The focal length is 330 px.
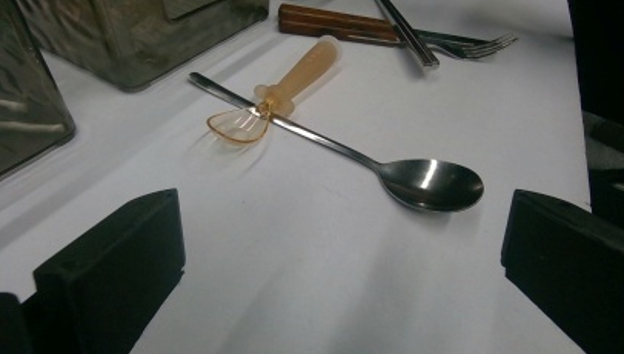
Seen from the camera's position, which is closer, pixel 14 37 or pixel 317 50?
pixel 14 37

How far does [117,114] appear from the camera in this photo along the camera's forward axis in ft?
0.617

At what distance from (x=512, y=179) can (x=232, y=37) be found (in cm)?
21.9

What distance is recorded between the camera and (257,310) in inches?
5.08

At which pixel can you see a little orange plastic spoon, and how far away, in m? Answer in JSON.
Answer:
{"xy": [283, 94], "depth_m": 0.209}

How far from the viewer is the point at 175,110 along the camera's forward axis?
0.197 m

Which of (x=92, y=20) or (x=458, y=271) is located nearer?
(x=458, y=271)

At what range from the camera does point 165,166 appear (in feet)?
0.553

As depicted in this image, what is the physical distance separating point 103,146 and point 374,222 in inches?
5.65

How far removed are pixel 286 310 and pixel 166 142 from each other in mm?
110

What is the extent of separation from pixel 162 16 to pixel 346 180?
5.60 inches

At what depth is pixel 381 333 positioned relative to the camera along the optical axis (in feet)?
0.424

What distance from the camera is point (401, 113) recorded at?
0.225 metres

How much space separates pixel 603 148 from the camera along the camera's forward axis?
3.950 ft

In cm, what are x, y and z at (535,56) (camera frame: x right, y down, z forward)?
(20.9, -11.3, 31.0)

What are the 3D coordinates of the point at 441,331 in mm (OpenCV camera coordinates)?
(52, 62, 133)

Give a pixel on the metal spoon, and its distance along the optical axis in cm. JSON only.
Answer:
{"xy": [355, 156], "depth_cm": 18.8}

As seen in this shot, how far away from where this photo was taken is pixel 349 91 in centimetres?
23.3

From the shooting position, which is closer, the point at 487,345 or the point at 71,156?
the point at 487,345
